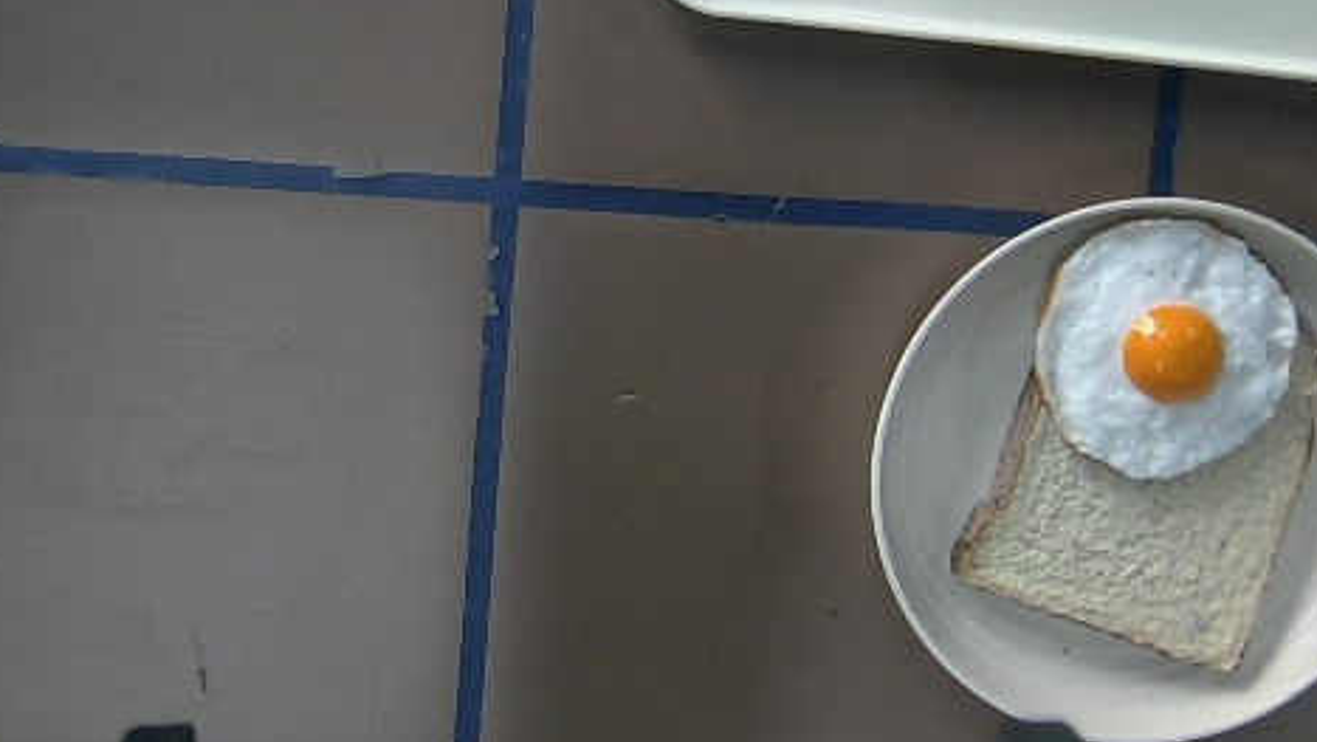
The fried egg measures 0.090 meters across.
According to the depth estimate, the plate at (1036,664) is 0.485 meters from the camera.
